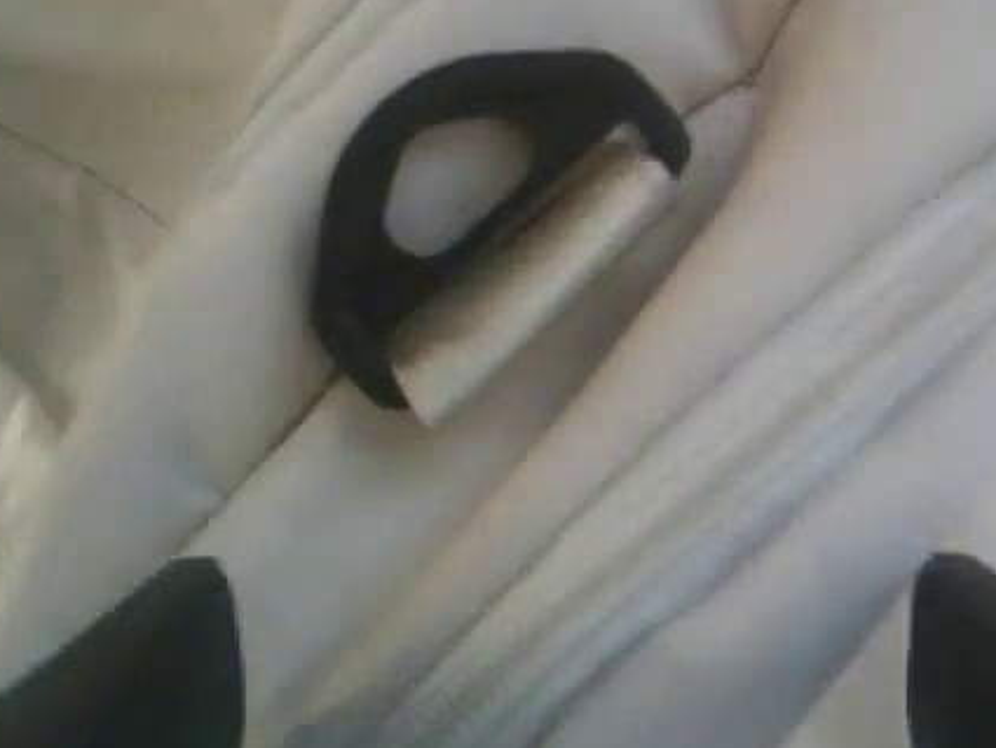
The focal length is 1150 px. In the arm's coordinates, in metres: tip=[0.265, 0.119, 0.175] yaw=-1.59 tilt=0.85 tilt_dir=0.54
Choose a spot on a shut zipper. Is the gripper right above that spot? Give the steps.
Shut zipper: at (753, 458)
Going straight down, the gripper lands at: (577, 661)
Offset right in the picture ~ 0.020 m
Offset up in the picture ~ 0.019 m
Picture right, in the arm's axes = (cos(yaw), sin(yaw)) = (cos(-1.59), sin(-1.59)) = (-0.019, -1.000)
Picture up, in the arm's axes = (-sin(yaw), cos(yaw)) = (1.000, -0.019)
Move = offset right * picture right + offset up * picture up = 0.020 * (-0.019, -1.000) + 0.019 * (1.000, -0.019) = (0.019, -0.020) m
Goal = tip + move = (0.265, 0.119) + (0.019, -0.020) = (0.284, 0.099) m
Distance to move = sqrt(0.019**2 + (-0.020)**2) = 0.028 m
Lined up (within 0.02 m)? 0.028 >= 0.02, so no
